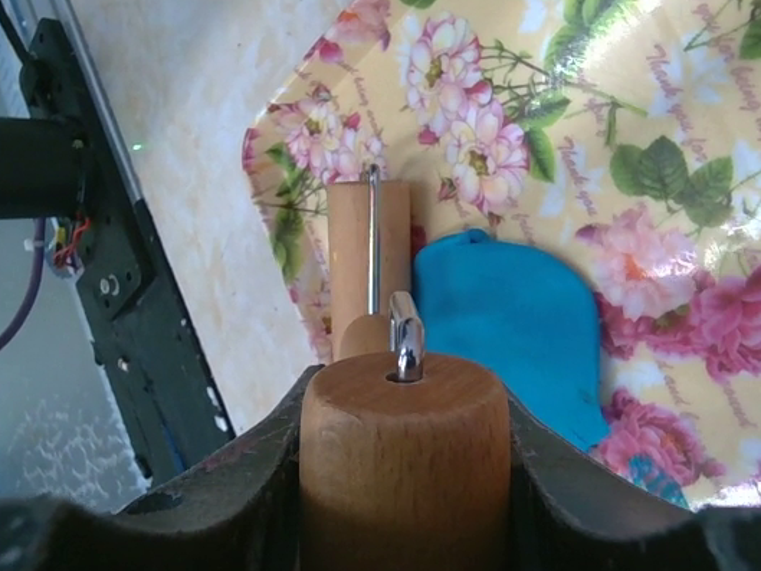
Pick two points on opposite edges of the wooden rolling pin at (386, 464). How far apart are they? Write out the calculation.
True size ≈ 2.9 cm
Edges: (299, 464), (509, 464)
Size in pixels = 509 - 299 = 210 px
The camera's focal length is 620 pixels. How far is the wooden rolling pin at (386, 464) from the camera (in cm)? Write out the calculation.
Distance from the camera = focal length * true size / size in pixels = 620 * 2.9 / 210 = 8.6 cm
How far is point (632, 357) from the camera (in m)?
0.191
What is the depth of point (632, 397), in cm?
19.3
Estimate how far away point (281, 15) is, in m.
0.275
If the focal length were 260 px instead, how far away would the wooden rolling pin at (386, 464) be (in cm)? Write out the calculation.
Distance from the camera = focal length * true size / size in pixels = 260 * 2.9 / 210 = 3.6 cm
